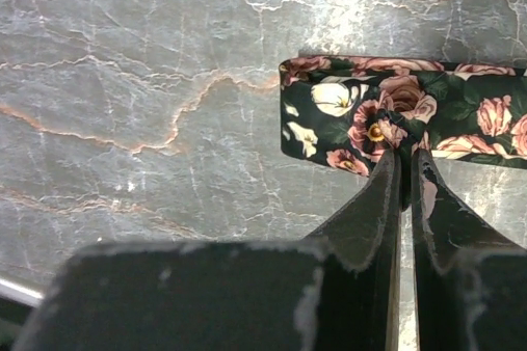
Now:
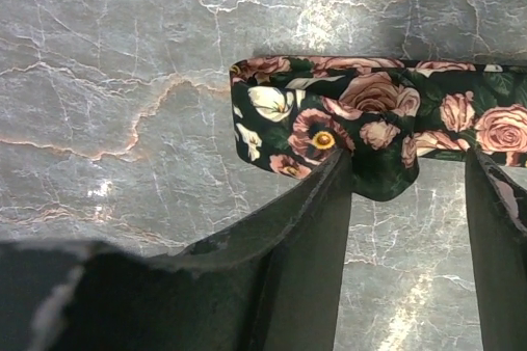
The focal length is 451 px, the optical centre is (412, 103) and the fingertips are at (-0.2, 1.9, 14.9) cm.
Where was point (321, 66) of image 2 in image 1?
[361, 67]
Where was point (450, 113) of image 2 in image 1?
[487, 118]
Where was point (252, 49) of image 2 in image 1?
[294, 48]
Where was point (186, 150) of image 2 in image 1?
[223, 145]
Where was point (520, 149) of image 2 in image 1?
out of view
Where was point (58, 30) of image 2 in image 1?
[108, 25]
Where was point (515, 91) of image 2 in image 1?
out of view
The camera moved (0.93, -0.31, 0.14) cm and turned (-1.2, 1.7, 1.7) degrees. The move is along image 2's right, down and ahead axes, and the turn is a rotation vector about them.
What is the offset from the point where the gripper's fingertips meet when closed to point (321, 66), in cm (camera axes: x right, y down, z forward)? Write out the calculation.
Same point in image 1: (361, 67)
Lens distortion: small
With the camera's turn undone = (361, 67) rotated by (1.2, -1.7, -1.7) degrees = (346, 59)
Shift in x = 346 - 321 = 25 px
Pixels from centre = 346 - 412 = -66 px
Depth = (focal length × move right - pixels from centre × move ahead) / shift = (451 × 0.93 - (-66) × 0.14) / 25 = (419.43 - (-9.24)) / 25 = 428.67 / 25 = 17.1 cm
Right of the camera = (x - centre x) × depth / focal length = (321 - 412) × 17.1 / 451 = -3.5 cm
Down from the camera = (y - centre y) × depth / focal length = (66 - 103) × 17.1 / 451 = -1.4 cm
From the fingertips = (right, down, depth) - fingertips = (-3.5, -1.4, 17.1) - (-0.2, 1.9, 14.9) = (-3.3, -3.3, 2.2) cm
Between the fingers? no
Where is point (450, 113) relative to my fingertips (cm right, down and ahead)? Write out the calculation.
Same point in image 1: (487, 118)
Lens distortion: small
With the camera's turn undone = (487, 118) rotated by (1.2, -1.7, -1.7) degrees = (474, 106)
Shift in x = 474 - 450 = 24 px
Pixels from centre = 474 - 412 = 62 px
Depth = (focal length × move right - pixels from centre × move ahead) / shift = (451 × 0.93 - 62 × 0.14) / 24 = (419.43 - 8.68) / 24 = 410.75 / 24 = 17.1 cm
Right of the camera = (x - centre x) × depth / focal length = (450 - 412) × 17.1 / 451 = 1.4 cm
Down from the camera = (y - centre y) × depth / focal length = (113 - 103) × 17.1 / 451 = 0.4 cm
From the fingertips = (right, down, depth) - fingertips = (1.4, 0.4, 17.1) - (-0.2, 1.9, 14.9) = (1.6, -1.5, 2.2) cm
Between the fingers? no
